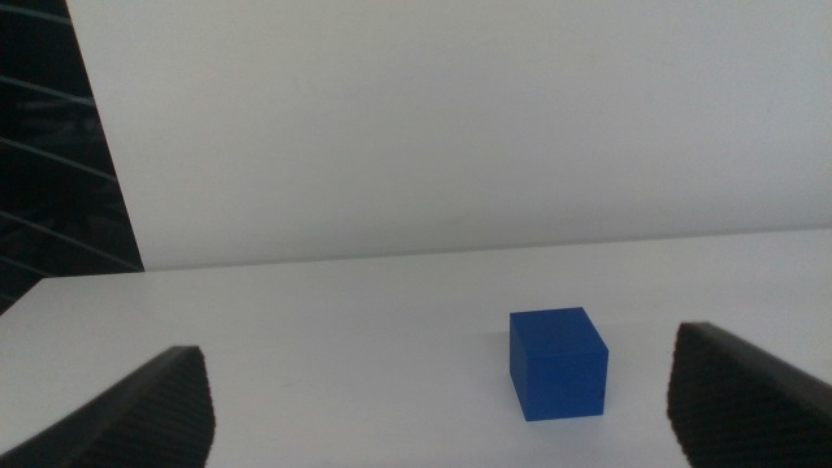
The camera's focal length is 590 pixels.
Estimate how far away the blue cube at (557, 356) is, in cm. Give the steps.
Physical size: about 6.8 cm
Opposite edges: (554, 310), (563, 418)
Apparent size = sqrt((563 - 554)^2 + (418 - 310)^2) = 108 px
Depth = focal length * physical size / apparent size = 590 * 6.8 / 108 = 37.1 cm
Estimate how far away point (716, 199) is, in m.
0.635
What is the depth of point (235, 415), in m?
0.396
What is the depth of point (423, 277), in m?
0.553
